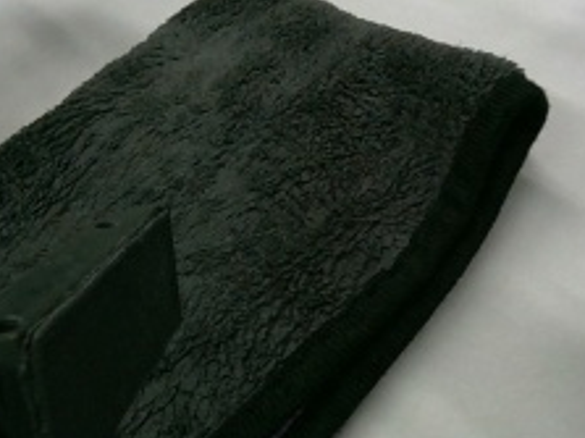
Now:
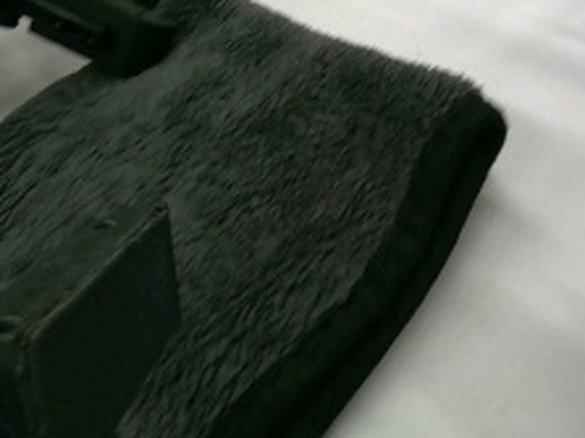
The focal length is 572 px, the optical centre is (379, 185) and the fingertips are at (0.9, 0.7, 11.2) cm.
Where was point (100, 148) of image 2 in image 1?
[157, 126]
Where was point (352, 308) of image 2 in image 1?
[398, 274]
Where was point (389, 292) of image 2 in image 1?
[433, 259]
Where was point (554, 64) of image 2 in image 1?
out of view
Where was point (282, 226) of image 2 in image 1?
[330, 199]
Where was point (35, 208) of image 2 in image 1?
[97, 181]
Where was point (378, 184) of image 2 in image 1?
[423, 161]
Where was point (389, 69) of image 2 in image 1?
[434, 53]
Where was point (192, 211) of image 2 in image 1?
[245, 184]
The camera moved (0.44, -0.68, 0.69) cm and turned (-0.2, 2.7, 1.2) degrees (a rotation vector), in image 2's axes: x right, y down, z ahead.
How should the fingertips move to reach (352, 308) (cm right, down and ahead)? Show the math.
Same point in image 1: (398, 274)
Lens distortion: small
Without the rotation = (398, 274) rotated by (0.2, -2.7, -1.2) degrees = (373, 272)
Disparity in y = 272 - 308 = -36 px
Pixels from centre = 272 - 185 = 87 px
Depth = (focal length * move down - pixels from centre * move ahead) / disparity = (572 * (-0.68) - 87 * 0.69) / (-36) = (-388.96 - 60.03) / (-36) = -448.99 / (-36) = 12.5 cm
Right of the camera = (x - centre x) * depth / focal length = (352 - 379) * 12.5 / 572 = -0.6 cm
Down from the camera = (y - centre y) * depth / focal length = (308 - 185) * 12.5 / 572 = 2.7 cm
From the fingertips = (right, down, depth) - fingertips = (-0.6, 2.7, 12.5) - (0.9, 0.7, 11.2) = (-1.5, 2.0, 1.3) cm
Between the fingers? no
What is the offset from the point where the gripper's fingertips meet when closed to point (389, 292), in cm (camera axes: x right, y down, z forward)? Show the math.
Same point in image 1: (433, 259)
Lens distortion: small
Without the rotation = (433, 259) rotated by (0.2, -2.7, -1.2) degrees = (407, 256)
Disparity in y = 256 - 292 = -36 px
Pixels from centre = 256 - 185 = 71 px
Depth = (focal length * move down - pixels from centre * move ahead) / disparity = (572 * (-0.68) - 71 * 0.69) / (-36) = (-388.96 - 48.99) / (-36) = -437.95 / (-36) = 12.2 cm
Right of the camera = (x - centre x) * depth / focal length = (389 - 379) * 12.2 / 572 = 0.2 cm
Down from the camera = (y - centre y) * depth / focal length = (292 - 185) * 12.2 / 572 = 2.3 cm
From the fingertips = (right, down, depth) - fingertips = (0.2, 2.3, 12.2) - (0.9, 0.7, 11.2) = (-0.7, 1.6, 1.0) cm
Between the fingers? no
